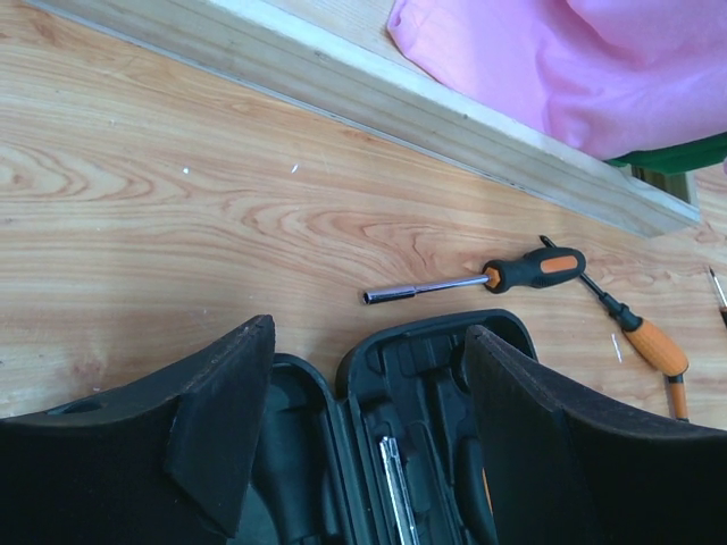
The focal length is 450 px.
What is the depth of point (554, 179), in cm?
35.7
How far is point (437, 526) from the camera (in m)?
0.248
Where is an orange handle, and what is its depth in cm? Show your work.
Location: (657, 349)
Endpoints: (645, 360), (668, 338)
Apparent size = √((668 - 645)² + (360 - 338)²) = 32 px
True size ≈ 2.8 cm
Depth = focal length × true size / apparent size = 450 × 2.8 / 32 = 39.4 cm
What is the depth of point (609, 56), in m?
0.377
